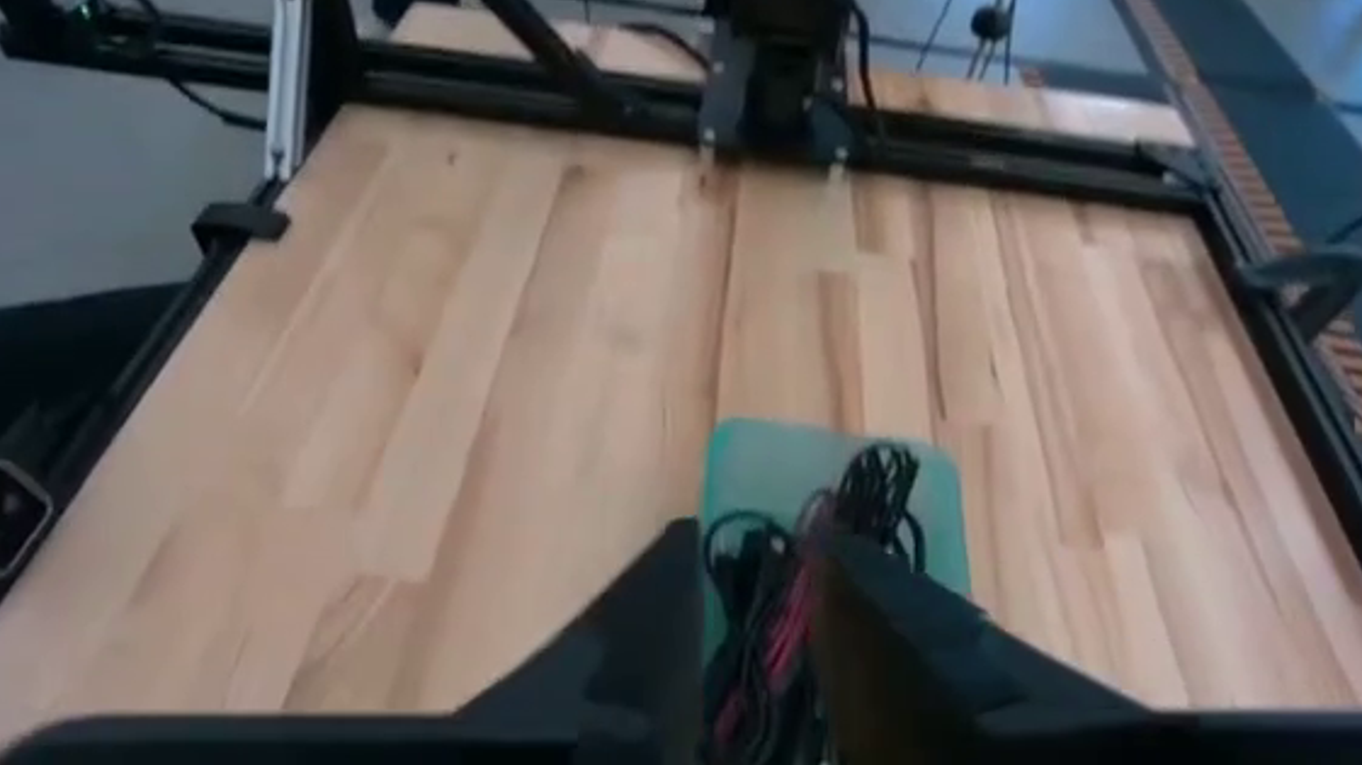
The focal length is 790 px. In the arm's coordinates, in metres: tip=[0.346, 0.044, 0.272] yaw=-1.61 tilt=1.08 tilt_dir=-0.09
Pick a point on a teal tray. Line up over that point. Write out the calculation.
Teal tray: pixel (773, 460)
Where the gripper would land: below the image
Error right in the image ≈ 0.056 m
Error up in the image ≈ 0.206 m
Image right, in the arm's axes = (cos(yaw), sin(yaw)) = (cos(-1.61), sin(-1.61)) = (-0.039, -0.999)
Image up, in the arm's axes = (-sin(yaw), cos(yaw)) = (0.999, -0.039)
Move = error right × image right + error up × image up = 0.056 × (-0.039, -0.999) + 0.206 × (0.999, -0.039) = (0.204, -0.064) m
New position = tip + move = (0.346, 0.044) + (0.204, -0.064) = (0.550, -0.020) m
Distance to move = √(0.204² + (-0.064)²) = 0.214 m
Lined up before the move (within 0.02 m)? 0.214 ≥ 0.02, so no
